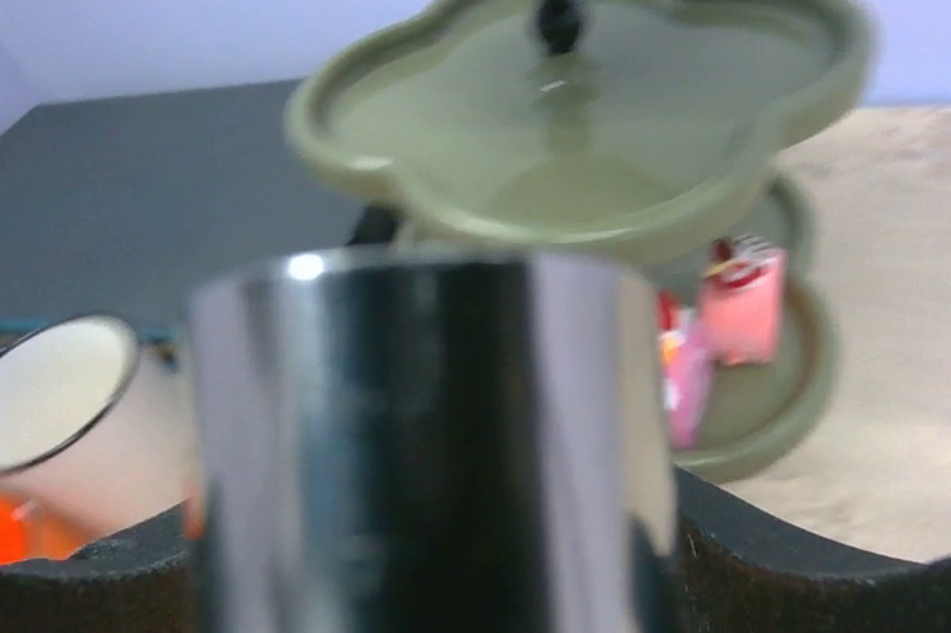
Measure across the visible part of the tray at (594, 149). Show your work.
Actual span ≈ 21.9 cm
Opposite edges: (286, 122), (831, 122)
Span in the image = 831 - 286 = 545 px
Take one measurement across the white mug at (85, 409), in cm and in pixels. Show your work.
Actual span ≈ 8.6 cm
Opposite edges: (43, 503), (125, 322)
Span in the image = √((125 - 43)² + (503 - 322)²) = 199 px
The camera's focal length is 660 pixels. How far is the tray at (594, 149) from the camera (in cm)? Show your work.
Distance from the camera = focal length × actual span / span in the image = 660 × 21.9 / 545 = 26.5 cm
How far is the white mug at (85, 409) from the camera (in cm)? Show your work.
Distance from the camera = focal length × actual span / span in the image = 660 × 8.6 / 199 = 28.5 cm
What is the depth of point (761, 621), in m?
0.062
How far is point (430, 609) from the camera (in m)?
0.068
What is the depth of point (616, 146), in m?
0.250
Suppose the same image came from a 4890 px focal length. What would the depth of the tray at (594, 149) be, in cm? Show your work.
Distance from the camera = focal length × actual span / span in the image = 4890 × 21.9 / 545 = 196.5 cm
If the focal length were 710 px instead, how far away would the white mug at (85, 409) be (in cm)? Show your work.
Distance from the camera = focal length × actual span / span in the image = 710 × 8.6 / 199 = 30.7 cm
